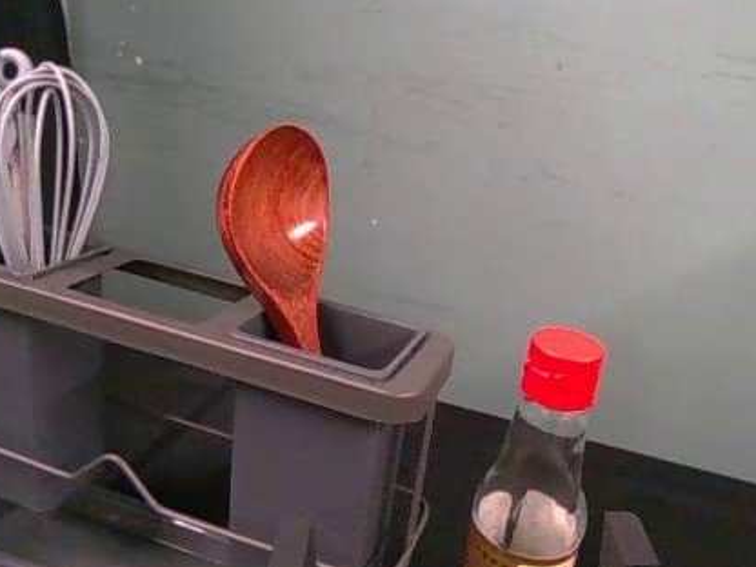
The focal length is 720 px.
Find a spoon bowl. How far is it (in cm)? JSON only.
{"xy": [271, 206], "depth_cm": 27.7}
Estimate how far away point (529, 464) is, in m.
0.272
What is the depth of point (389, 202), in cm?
84.0
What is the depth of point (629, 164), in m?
0.754
